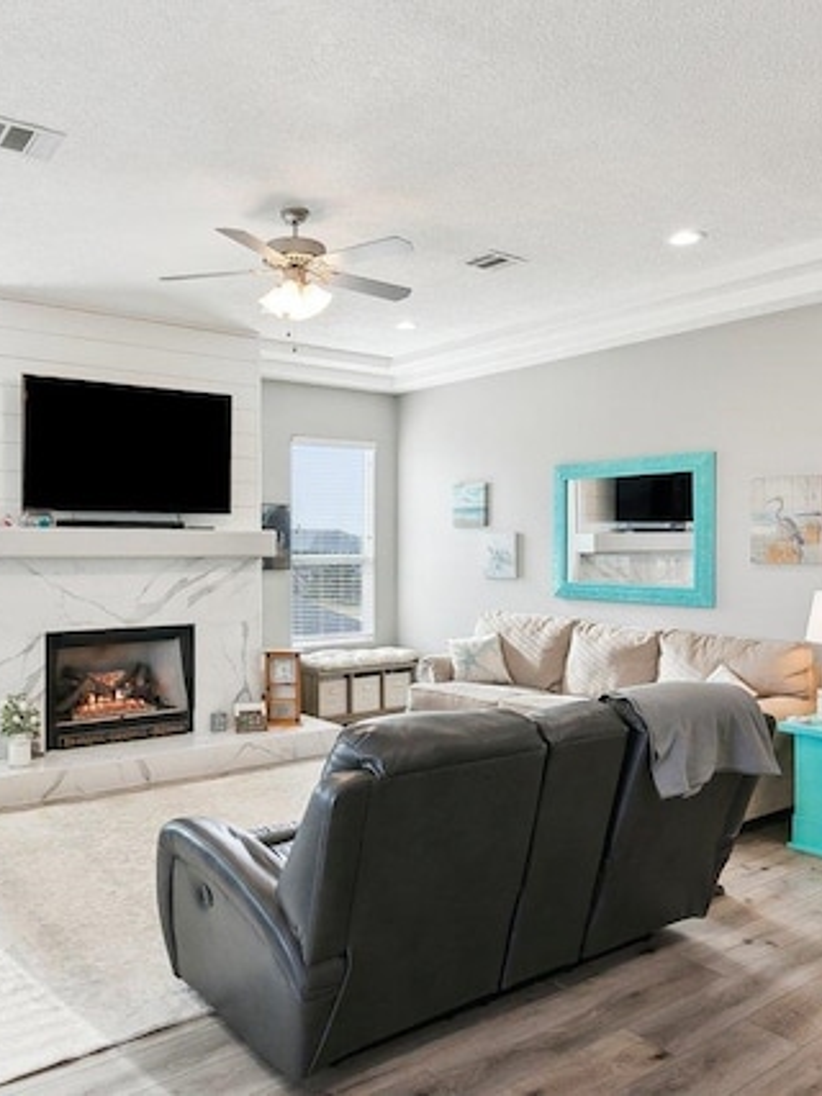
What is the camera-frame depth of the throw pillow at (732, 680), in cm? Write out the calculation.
Opposite edges: (705, 679), (758, 695)
True span across the line of sight ~ 31.0 cm
Span in the image = sqrt((758 - 705)**2 + (695 - 679)**2) = 55 px
Focal length ~ 890 px
Distance from the camera = focal length * true span / span in the image = 890 * 31.0 / 55 = 501.6 cm
